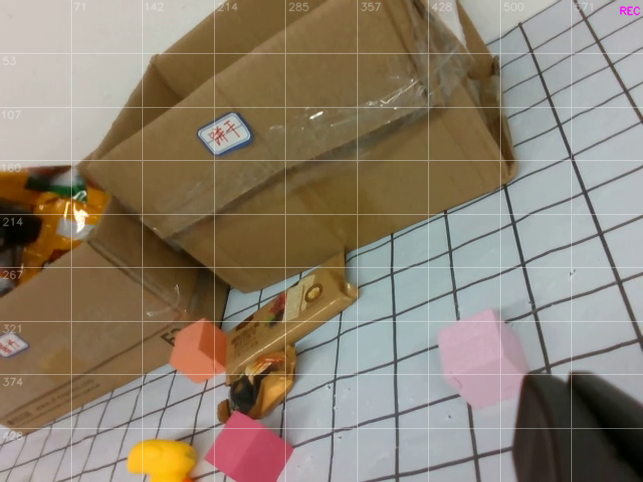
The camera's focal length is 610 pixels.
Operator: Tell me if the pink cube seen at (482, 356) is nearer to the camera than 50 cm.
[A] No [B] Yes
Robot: B
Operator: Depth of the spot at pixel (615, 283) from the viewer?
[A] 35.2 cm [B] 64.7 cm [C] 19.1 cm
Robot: A
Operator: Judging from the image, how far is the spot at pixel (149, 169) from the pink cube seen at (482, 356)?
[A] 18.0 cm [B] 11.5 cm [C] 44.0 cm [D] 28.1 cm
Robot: D
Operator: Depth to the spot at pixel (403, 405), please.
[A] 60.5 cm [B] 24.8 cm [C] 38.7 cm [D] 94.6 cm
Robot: C
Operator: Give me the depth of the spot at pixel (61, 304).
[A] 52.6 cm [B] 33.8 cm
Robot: A
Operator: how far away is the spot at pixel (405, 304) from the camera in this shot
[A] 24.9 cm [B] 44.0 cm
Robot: B
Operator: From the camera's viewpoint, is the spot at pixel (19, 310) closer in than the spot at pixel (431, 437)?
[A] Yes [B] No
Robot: B
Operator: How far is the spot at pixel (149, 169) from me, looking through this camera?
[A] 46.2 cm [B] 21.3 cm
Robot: A
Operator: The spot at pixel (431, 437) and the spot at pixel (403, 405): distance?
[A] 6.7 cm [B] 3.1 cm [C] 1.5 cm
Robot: B
